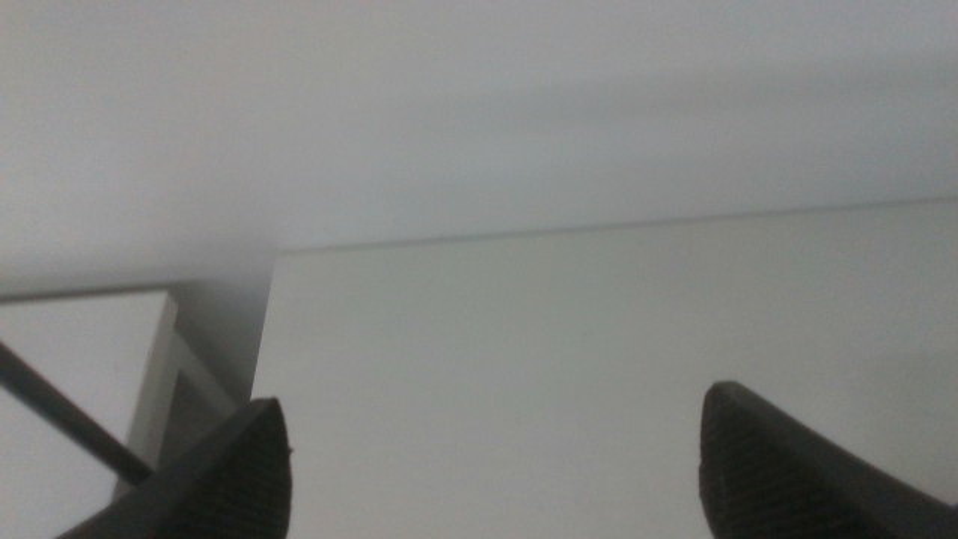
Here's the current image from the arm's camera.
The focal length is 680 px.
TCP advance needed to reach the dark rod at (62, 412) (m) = 0.261
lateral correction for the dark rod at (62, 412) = left
